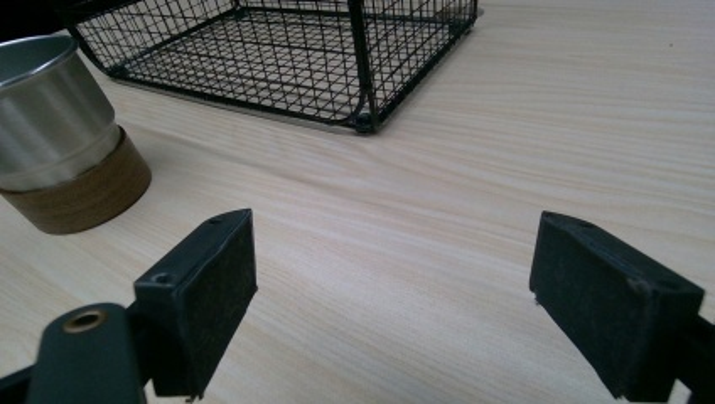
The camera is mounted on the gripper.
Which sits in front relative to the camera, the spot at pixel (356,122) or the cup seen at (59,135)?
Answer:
The cup seen at (59,135).
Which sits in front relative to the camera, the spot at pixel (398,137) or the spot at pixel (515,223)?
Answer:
The spot at pixel (515,223).
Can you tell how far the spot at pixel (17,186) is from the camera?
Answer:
Approx. 18.7 cm.
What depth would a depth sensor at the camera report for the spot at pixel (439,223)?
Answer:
Approx. 18.2 cm.
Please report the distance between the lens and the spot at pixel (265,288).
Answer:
Approx. 16.6 cm.
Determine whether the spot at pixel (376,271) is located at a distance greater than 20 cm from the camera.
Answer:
No.
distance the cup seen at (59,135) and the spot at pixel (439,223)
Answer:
Approx. 19.3 cm.
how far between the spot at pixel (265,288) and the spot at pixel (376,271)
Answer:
Approx. 5.1 cm.
